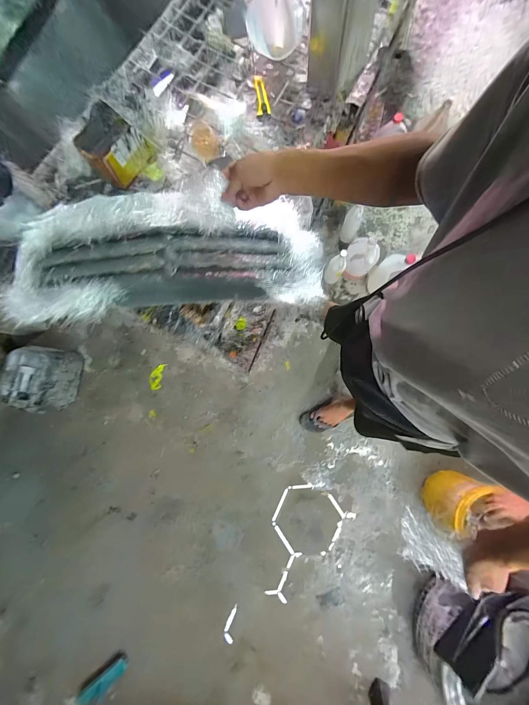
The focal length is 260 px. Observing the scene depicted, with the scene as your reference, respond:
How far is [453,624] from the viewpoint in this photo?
0.992m

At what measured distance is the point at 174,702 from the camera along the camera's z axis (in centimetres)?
117.1

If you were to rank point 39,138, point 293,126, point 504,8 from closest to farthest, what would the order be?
point 293,126 < point 39,138 < point 504,8

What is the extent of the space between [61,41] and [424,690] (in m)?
3.128

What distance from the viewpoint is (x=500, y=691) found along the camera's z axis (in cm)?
110.0

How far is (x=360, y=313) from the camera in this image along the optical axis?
0.622 metres

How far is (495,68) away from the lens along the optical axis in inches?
57.74

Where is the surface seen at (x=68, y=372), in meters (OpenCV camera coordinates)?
(-0.955, 0.097, 1.275)

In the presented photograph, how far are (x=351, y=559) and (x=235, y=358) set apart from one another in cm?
111.4

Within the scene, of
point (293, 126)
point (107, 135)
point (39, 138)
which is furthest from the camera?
point (39, 138)

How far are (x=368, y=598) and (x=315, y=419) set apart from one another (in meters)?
0.837

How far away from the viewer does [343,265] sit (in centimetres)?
123.7

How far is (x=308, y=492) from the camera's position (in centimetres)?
128.6

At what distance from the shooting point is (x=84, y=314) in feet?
1.863

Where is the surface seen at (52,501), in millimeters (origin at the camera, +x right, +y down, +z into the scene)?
(-1107, 780, 1362)

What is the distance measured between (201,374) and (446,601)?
4.640 feet

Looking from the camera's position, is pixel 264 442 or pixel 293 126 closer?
pixel 293 126

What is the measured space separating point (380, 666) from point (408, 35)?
3.279m

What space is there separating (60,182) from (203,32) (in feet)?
1.987

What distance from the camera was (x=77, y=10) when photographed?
101.4 cm

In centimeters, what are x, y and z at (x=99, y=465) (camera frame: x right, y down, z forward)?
(-84.0, 57.8, 133.3)

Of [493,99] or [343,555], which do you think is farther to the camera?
[343,555]
